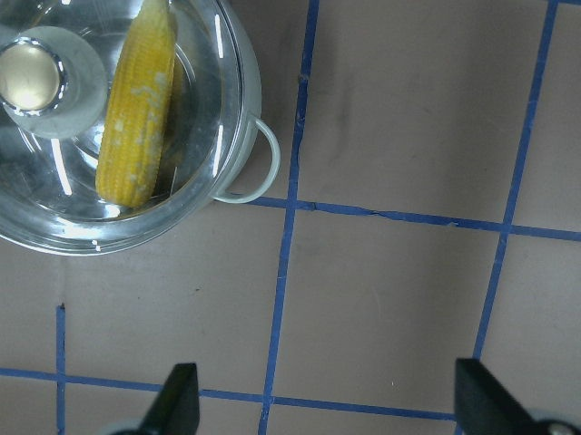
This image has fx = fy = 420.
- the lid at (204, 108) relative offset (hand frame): left: 9.3 cm / up: 13.7 cm / forward: 23.8 cm
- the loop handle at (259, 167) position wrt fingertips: left: 4.8 cm / up: 8.5 cm / forward: 29.2 cm
